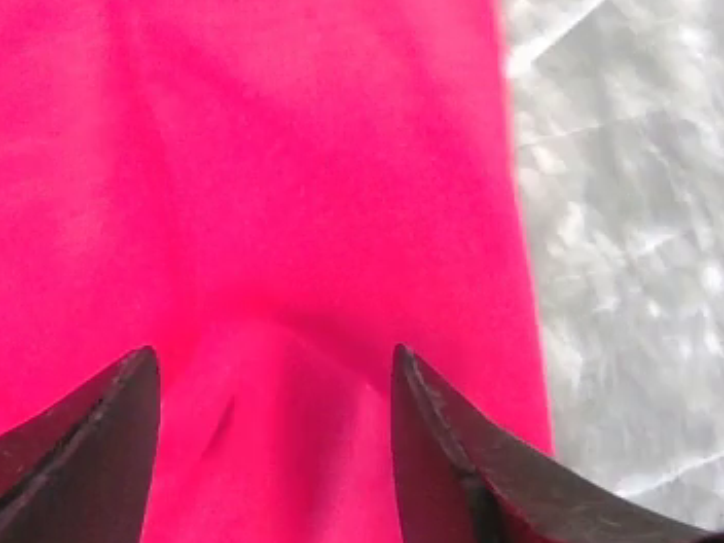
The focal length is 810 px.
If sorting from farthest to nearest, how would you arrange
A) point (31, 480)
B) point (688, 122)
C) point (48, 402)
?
point (688, 122), point (48, 402), point (31, 480)

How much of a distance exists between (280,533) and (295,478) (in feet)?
0.055

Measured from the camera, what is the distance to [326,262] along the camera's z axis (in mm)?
203

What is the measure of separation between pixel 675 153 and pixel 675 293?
0.133ft

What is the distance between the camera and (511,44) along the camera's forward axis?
0.678 ft

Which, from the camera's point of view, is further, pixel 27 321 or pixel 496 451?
pixel 27 321

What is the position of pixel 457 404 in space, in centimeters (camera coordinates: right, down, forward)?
(1.3, 1.9, 11.7)

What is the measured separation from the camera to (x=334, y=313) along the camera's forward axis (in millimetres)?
206

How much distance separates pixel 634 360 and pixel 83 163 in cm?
16.3

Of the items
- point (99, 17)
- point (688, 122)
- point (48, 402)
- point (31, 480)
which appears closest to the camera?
point (31, 480)

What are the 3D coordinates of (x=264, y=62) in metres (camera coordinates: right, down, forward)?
(-0.023, -0.048, 0.186)

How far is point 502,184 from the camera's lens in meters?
0.206

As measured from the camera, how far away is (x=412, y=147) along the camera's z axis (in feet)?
0.651

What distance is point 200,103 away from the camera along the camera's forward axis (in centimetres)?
18.5

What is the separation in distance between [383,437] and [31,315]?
9.6cm

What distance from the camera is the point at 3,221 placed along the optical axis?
0.189 metres

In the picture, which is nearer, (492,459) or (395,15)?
(492,459)

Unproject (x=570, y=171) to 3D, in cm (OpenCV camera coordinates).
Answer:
(5.5, -2.7, 22.0)

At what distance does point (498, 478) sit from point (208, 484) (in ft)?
0.451

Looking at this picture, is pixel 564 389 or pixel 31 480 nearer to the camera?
pixel 31 480

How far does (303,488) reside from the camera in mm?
212

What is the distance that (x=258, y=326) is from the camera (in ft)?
0.668

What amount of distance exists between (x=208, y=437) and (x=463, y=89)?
0.355 feet
